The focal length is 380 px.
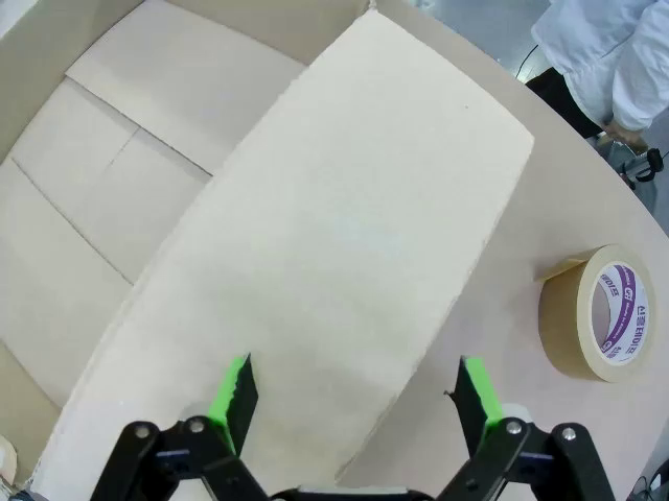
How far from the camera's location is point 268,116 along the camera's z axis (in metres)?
0.166

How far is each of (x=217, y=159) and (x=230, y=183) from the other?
121 mm

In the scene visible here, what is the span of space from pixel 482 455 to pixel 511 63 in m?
1.807

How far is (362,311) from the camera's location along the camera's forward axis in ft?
0.503

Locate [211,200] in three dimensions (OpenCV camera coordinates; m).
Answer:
(-0.053, -0.026, 0.155)

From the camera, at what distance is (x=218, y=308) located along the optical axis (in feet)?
0.483

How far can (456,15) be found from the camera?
1427 mm

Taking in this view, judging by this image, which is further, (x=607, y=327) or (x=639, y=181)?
(x=639, y=181)

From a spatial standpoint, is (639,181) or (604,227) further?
(639,181)

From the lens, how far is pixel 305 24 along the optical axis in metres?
0.237

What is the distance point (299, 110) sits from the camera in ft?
0.548

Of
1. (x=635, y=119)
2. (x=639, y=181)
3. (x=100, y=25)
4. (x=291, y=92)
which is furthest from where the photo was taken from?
(x=639, y=181)

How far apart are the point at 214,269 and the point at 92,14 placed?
306mm

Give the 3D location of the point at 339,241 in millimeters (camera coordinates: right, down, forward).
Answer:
(2, -8, 157)

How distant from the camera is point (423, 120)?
6.81 inches

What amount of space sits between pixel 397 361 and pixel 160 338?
0.329 feet

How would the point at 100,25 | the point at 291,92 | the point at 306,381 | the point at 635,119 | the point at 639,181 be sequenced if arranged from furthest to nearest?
1. the point at 639,181
2. the point at 635,119
3. the point at 100,25
4. the point at 291,92
5. the point at 306,381

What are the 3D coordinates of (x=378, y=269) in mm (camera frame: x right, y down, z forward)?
(19, 4, 157)

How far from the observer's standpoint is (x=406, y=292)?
0.514 feet

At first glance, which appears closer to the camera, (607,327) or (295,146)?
(295,146)

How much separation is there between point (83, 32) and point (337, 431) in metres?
0.385

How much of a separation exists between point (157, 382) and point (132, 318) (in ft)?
0.097

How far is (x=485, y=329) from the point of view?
0.266 m
